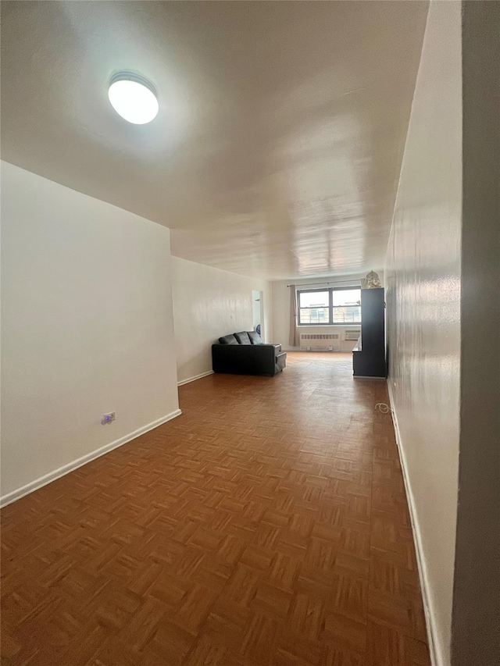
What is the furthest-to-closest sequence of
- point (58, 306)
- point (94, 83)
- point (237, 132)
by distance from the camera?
point (58, 306), point (237, 132), point (94, 83)

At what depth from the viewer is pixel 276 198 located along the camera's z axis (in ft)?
8.39

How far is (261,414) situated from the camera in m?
3.46

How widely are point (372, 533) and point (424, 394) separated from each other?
3.11ft

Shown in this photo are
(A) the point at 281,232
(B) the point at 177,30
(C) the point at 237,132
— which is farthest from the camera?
(A) the point at 281,232

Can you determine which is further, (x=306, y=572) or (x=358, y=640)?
(x=306, y=572)

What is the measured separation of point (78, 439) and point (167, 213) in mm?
2343

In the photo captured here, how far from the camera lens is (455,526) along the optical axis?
727 millimetres

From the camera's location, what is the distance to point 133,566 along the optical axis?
4.58 ft

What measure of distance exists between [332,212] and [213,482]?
289 cm

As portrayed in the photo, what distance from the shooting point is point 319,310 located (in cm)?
903

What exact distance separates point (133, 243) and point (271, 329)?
7.06 m

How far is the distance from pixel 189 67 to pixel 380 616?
246 cm

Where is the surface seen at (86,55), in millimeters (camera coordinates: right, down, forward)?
(-669, -1133, 1109)

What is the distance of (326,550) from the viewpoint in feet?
4.74

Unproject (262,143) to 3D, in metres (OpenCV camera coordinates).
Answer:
(0.08, -1.19, 1.71)

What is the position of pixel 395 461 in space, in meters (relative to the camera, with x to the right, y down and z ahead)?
(1.21, 1.07, 2.26)

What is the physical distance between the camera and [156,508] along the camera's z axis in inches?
71.3

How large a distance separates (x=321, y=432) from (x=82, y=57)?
3.15 meters

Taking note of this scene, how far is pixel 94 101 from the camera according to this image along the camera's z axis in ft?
4.39

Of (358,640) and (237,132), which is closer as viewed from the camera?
(358,640)

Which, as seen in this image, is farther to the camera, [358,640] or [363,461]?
[363,461]

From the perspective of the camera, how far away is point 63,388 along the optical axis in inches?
88.6
